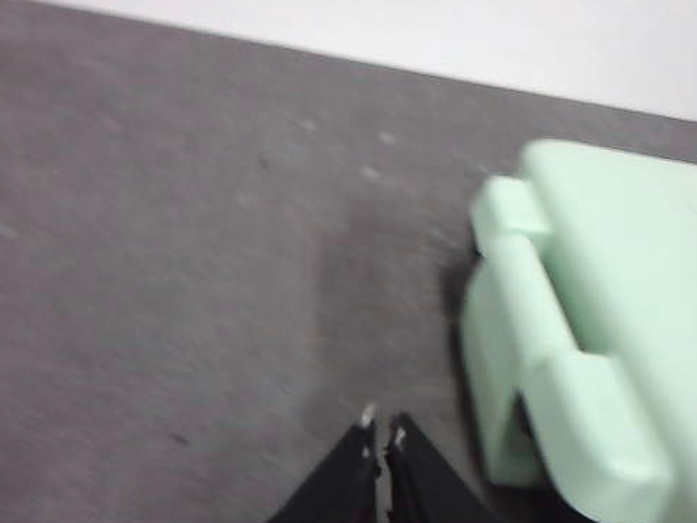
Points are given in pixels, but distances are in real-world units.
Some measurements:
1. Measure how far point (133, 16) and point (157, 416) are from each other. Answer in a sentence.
Point (133, 16) and point (157, 416) sit about 512 mm from each other.
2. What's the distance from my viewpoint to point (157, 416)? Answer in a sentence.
The distance from the camera to point (157, 416) comes out to 255 mm.
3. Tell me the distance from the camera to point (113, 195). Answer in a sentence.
In camera coordinates, point (113, 195) has a depth of 379 mm.
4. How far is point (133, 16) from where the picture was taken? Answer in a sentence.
From where the picture was taken, point (133, 16) is about 650 mm away.
